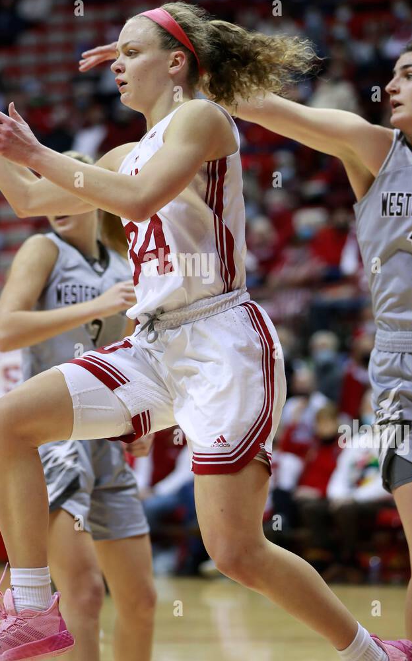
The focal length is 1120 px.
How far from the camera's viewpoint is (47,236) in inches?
173

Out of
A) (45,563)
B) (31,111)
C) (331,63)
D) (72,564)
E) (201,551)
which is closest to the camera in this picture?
(45,563)

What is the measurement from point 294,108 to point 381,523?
5767 mm

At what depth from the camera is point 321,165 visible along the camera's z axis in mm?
13008

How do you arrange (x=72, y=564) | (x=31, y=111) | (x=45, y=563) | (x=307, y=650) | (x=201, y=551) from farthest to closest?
1. (x=31, y=111)
2. (x=201, y=551)
3. (x=307, y=650)
4. (x=72, y=564)
5. (x=45, y=563)

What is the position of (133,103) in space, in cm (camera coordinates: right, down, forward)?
(-23, -72, 352)

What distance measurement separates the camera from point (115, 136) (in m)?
14.6

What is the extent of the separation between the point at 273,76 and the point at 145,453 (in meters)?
1.56

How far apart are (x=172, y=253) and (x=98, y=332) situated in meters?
1.18

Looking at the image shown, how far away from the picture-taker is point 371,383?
4.01 metres

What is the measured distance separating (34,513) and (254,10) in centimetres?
1270

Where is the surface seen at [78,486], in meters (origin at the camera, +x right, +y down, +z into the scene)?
(-0.47, 0.57, 4.12)

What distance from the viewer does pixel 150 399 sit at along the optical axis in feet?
11.1

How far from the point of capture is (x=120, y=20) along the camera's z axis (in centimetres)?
1621

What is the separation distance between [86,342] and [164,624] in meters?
3.40

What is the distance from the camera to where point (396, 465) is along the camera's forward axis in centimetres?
382

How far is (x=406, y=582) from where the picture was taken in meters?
9.07

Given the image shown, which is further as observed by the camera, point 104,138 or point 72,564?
point 104,138

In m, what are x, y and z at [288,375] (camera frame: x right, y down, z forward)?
(0.79, 0.43, 10.74)

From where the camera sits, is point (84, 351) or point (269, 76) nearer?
point (269, 76)

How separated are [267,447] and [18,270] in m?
1.47

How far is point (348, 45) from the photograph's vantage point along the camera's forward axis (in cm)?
1360

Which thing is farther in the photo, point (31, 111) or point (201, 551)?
point (31, 111)
